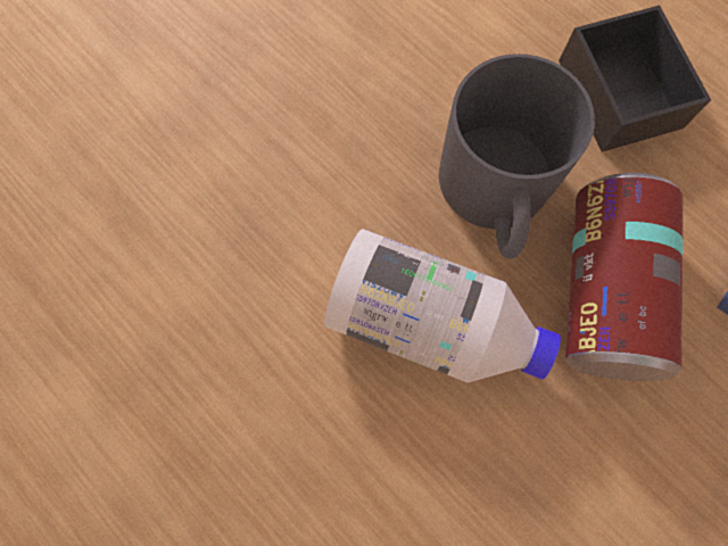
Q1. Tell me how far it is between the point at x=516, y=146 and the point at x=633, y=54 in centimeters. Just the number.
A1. 12.8

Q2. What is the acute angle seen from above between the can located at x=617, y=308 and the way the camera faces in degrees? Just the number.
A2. 10

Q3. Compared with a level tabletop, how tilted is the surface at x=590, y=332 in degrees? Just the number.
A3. 54

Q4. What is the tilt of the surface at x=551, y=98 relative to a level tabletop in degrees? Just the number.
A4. 89

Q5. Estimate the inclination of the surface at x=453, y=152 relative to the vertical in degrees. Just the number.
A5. 1

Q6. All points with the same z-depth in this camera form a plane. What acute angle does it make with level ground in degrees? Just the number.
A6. 17

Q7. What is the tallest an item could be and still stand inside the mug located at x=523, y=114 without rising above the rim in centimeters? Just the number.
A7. 8.0

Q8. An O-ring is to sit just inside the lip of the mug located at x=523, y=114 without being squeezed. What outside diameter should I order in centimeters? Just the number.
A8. 8.1

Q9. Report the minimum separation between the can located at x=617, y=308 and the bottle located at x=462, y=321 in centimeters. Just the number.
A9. 0.8

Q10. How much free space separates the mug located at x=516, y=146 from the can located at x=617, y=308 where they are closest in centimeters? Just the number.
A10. 1.3

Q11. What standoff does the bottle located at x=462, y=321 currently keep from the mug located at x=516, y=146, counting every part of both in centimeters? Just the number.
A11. 1.6

